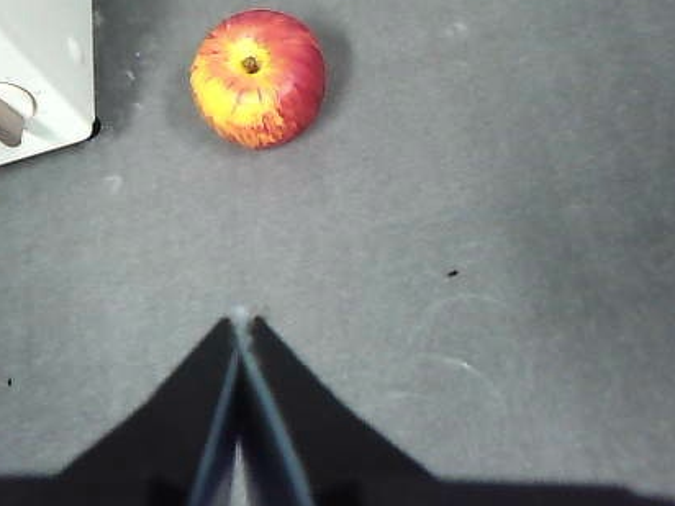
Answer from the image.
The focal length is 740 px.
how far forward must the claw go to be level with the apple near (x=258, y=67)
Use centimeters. 27.5
